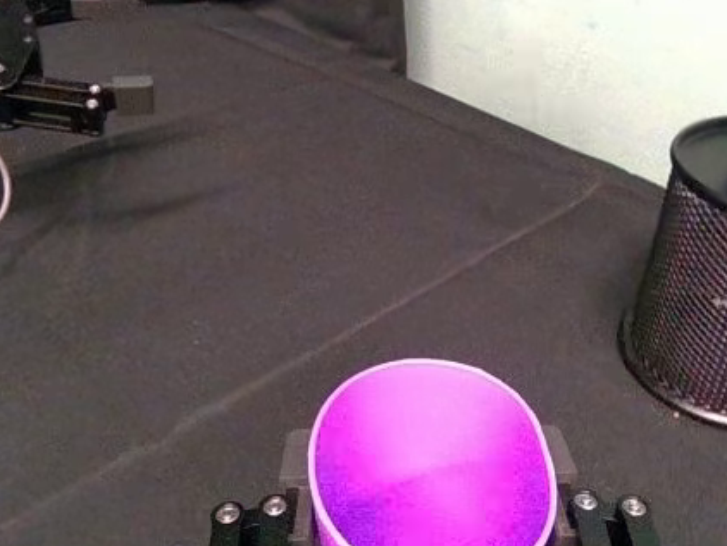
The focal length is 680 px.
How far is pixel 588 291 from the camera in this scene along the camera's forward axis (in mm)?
342

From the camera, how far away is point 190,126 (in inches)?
19.98

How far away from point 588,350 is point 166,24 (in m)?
0.591

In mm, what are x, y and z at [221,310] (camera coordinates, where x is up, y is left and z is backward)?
(-18, 70, -336)

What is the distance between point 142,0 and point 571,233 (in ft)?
1.972

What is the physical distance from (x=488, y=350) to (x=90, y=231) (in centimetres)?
23.8

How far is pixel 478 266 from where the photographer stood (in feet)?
1.186

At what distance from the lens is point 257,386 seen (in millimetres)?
295

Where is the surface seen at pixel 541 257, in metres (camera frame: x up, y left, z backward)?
(0.009, -0.096, -0.366)

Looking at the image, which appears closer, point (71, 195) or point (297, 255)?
point (297, 255)

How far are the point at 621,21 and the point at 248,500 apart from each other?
0.643 metres

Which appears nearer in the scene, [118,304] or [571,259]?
[118,304]

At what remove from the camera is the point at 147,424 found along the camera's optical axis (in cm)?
27.9

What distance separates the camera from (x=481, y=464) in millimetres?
168

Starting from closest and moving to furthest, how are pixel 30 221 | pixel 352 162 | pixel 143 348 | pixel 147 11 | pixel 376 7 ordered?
pixel 143 348
pixel 30 221
pixel 352 162
pixel 147 11
pixel 376 7

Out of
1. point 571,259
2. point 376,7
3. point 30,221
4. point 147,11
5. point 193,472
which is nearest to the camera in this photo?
point 193,472

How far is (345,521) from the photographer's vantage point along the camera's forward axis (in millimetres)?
173

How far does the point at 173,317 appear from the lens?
0.332 meters

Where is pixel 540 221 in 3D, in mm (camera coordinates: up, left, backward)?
(30, -103, -394)

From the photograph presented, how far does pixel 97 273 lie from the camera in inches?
14.26

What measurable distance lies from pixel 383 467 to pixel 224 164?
0.325m

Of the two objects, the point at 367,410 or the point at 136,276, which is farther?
the point at 136,276

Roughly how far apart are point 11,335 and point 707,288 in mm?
303
